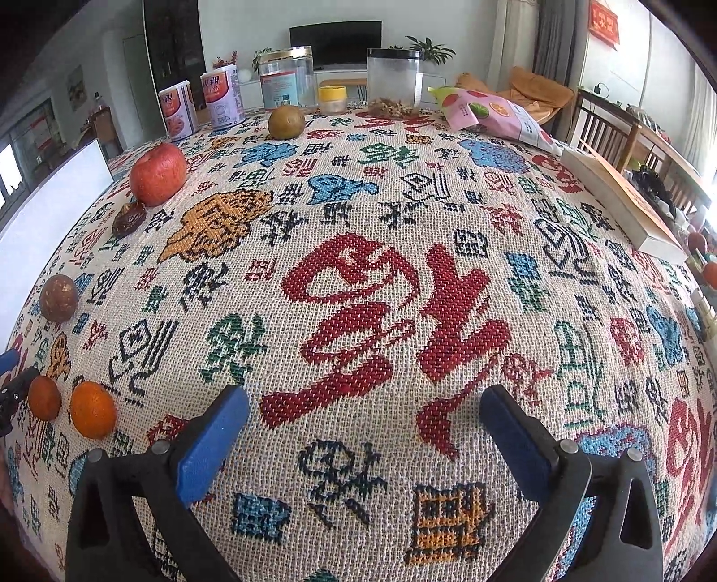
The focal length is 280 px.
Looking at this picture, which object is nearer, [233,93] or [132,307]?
[132,307]

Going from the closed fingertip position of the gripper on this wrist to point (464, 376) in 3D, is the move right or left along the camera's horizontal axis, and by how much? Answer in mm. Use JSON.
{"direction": "right", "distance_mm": 45}

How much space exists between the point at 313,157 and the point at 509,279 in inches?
8.48

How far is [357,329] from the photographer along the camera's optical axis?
13.1 cm

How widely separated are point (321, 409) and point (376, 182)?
18.1 cm

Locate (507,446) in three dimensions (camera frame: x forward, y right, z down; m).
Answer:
(0.077, 0.051, 0.048)

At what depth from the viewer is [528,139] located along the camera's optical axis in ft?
0.952

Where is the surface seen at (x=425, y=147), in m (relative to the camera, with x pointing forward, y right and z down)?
(0.264, 0.071, -0.180)

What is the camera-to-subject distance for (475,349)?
0.123 metres

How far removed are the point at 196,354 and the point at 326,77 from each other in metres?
2.772

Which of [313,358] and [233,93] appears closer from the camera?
[313,358]

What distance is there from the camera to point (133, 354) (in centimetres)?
11.9

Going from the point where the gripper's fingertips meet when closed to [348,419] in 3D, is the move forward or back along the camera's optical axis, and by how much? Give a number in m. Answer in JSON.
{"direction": "back", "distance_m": 0.024}

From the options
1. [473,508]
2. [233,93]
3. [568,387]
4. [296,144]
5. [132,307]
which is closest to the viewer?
[473,508]

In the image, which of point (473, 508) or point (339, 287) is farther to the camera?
point (339, 287)

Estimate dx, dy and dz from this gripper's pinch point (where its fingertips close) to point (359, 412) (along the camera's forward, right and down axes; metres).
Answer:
(-0.022, -0.002, 0.006)

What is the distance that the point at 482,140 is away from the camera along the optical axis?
298 millimetres

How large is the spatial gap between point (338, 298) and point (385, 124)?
1.018 ft

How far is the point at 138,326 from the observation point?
13.1cm

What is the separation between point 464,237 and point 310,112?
14.90 inches

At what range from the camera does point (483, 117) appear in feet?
0.926

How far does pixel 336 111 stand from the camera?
0.349 meters

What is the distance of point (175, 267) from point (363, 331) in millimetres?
140

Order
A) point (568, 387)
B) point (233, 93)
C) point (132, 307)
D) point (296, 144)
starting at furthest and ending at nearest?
point (233, 93)
point (296, 144)
point (132, 307)
point (568, 387)

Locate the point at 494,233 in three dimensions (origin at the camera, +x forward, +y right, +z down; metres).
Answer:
(0.166, 0.089, -0.051)

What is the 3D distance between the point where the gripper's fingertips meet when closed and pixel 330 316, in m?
0.037

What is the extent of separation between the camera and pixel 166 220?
0.197m
